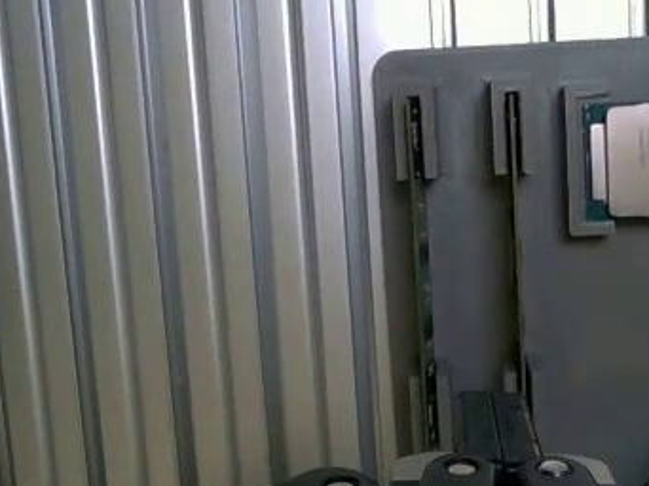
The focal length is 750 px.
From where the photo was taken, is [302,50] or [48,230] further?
[48,230]

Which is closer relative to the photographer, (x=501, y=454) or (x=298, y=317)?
(x=501, y=454)

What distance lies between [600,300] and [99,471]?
22.9 cm

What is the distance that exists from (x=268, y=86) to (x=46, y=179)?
102 mm

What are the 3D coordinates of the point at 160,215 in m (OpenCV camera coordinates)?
(-0.068, -0.012, 0.326)

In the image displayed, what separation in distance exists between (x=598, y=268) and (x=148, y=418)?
0.201 metres

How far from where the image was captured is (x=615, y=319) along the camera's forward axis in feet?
0.950

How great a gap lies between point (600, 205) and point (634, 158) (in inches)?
0.87

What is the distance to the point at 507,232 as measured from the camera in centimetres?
29.2

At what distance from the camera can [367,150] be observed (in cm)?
30.4

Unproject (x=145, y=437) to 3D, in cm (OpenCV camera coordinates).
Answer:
(-7.6, 8.4, 33.8)

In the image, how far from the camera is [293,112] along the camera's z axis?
12.20 inches

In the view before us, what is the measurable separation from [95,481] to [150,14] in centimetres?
20.3

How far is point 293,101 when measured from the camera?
30.9 cm

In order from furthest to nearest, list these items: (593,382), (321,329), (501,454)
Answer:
(321,329) > (593,382) > (501,454)

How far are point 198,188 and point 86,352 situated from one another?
88mm

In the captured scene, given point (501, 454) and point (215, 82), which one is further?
point (215, 82)

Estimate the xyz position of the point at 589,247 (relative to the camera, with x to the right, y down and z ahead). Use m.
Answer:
(0.106, 0.002, 0.288)

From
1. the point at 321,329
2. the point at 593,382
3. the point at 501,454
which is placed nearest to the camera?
the point at 501,454

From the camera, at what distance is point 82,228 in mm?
331

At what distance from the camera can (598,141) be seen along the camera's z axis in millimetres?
269

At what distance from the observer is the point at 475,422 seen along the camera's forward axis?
0.139 m

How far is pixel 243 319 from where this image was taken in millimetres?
324
